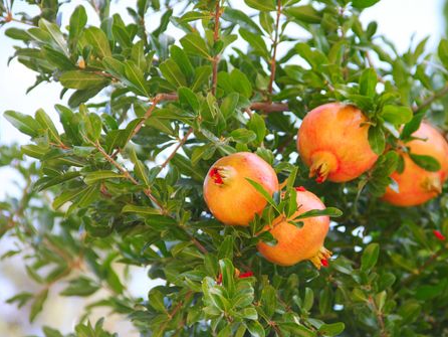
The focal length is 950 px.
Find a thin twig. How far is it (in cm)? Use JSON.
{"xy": [129, 176], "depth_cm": 89.2}
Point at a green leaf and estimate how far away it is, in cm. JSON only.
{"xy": [81, 79], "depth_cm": 96.4}
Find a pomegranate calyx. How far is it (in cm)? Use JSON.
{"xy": [322, 165], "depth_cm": 96.3}
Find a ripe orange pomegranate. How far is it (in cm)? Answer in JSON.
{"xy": [419, 176], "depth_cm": 107.1}
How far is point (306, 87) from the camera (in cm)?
106.2
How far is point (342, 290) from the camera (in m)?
1.016
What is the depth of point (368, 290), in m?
1.001
